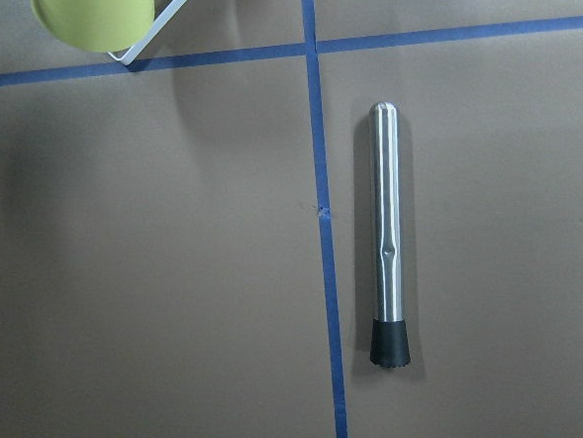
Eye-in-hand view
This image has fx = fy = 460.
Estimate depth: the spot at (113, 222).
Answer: The distance between the lens and the spot at (113, 222) is 0.389 m.
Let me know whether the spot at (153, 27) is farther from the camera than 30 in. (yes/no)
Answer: no
